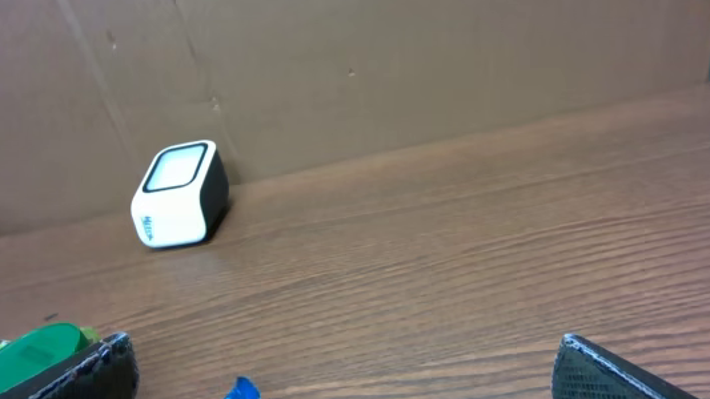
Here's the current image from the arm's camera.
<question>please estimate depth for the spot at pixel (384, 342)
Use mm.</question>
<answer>The estimated depth of the spot at pixel (384, 342) from the camera is 318 millimetres.</answer>
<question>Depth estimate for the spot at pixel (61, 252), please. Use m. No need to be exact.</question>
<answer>The spot at pixel (61, 252) sits 0.57 metres from the camera.</answer>
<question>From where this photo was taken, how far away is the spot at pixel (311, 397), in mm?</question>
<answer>From the lens, the spot at pixel (311, 397) is about 291 millimetres away.</answer>
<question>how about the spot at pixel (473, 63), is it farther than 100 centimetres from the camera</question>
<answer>No.</answer>
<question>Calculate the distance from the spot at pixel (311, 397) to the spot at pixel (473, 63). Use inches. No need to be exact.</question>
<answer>The vector from the spot at pixel (311, 397) to the spot at pixel (473, 63) has a length of 18 inches.</answer>
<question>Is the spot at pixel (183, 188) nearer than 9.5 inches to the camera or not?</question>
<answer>No.</answer>
